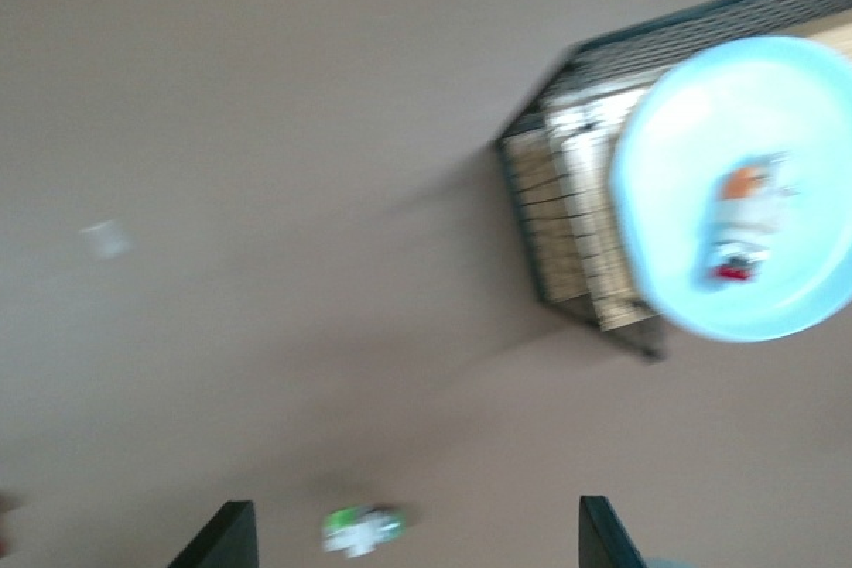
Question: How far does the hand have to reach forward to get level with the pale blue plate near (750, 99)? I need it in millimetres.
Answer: It's 193 mm.

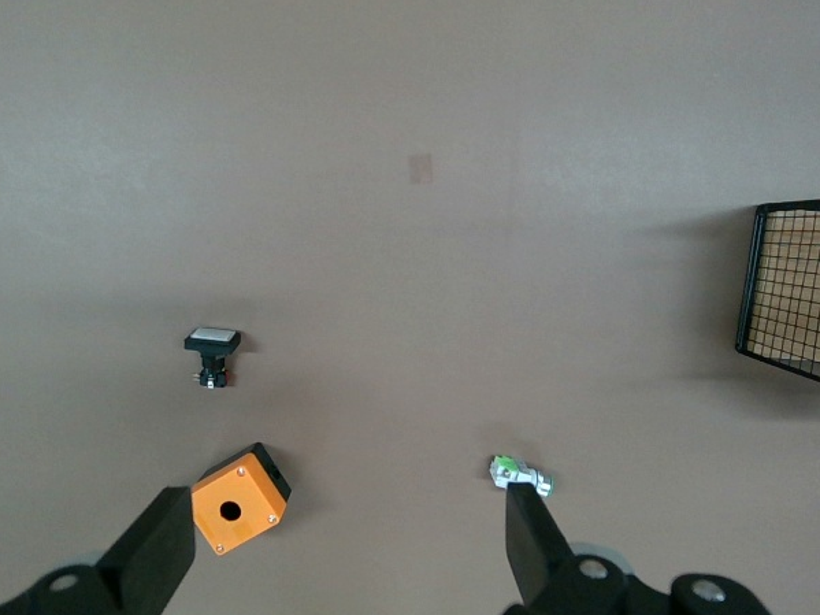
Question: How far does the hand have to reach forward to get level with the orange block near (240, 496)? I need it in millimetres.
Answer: It's 352 mm.

